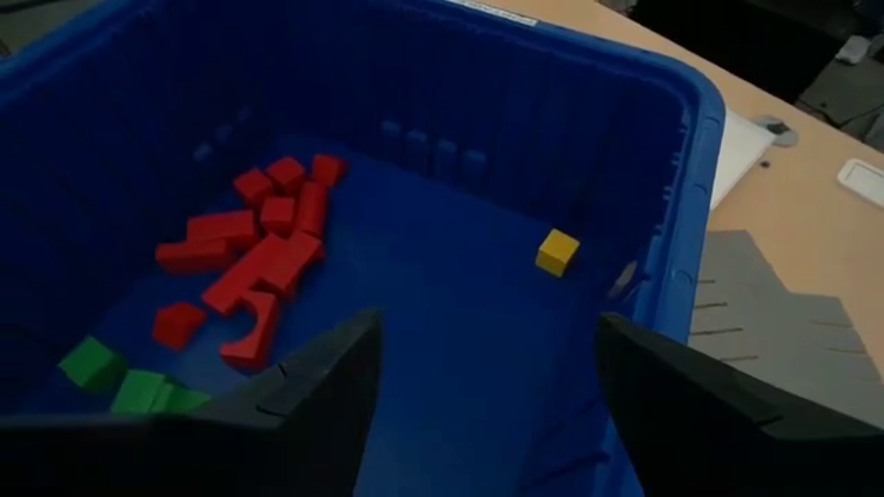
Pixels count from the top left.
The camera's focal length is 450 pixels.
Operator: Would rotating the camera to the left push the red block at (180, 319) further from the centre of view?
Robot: No.
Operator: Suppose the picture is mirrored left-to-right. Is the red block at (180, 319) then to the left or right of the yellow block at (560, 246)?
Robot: Right.
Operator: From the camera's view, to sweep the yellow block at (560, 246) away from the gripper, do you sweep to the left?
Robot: No.
